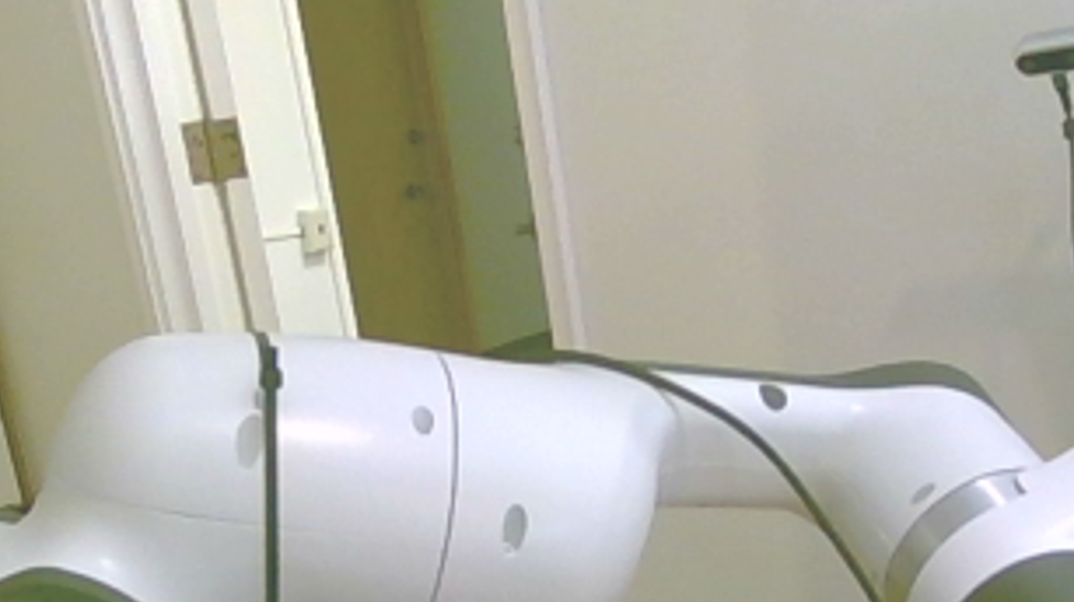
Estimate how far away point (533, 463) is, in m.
0.424
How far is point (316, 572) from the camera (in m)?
0.401
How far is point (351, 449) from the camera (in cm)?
40.5
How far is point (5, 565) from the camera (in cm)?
38.4
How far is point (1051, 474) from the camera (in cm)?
54.3
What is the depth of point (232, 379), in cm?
40.4
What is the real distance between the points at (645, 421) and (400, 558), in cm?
12.2
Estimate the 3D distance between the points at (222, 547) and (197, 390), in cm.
4.7
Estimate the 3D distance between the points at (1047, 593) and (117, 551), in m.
0.326
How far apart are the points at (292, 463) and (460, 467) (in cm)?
4.9
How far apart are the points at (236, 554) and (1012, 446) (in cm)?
32.9
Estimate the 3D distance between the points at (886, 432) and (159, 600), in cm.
32.0
